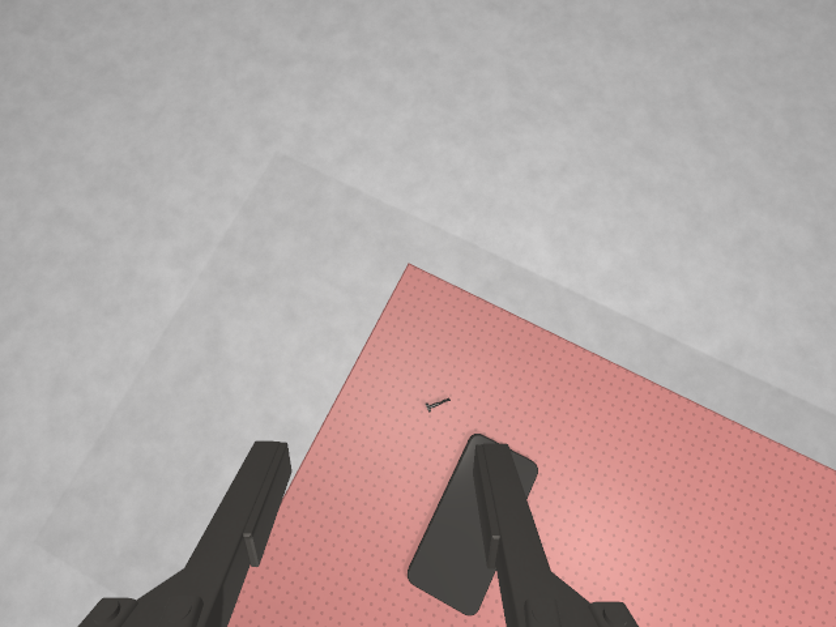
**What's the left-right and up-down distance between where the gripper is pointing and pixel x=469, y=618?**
Roughly 60 millimetres right and 321 millimetres down.

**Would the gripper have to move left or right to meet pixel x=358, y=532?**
Left.

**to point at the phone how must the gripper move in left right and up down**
51 millimetres right and 258 millimetres down.

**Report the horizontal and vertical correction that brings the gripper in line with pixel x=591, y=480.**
It needs 181 millimetres right and 221 millimetres down.

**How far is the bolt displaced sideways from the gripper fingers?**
Just about 31 millimetres right.

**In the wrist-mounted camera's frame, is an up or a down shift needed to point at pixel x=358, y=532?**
Down in the wrist-cam view.

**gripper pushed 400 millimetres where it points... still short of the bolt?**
nope

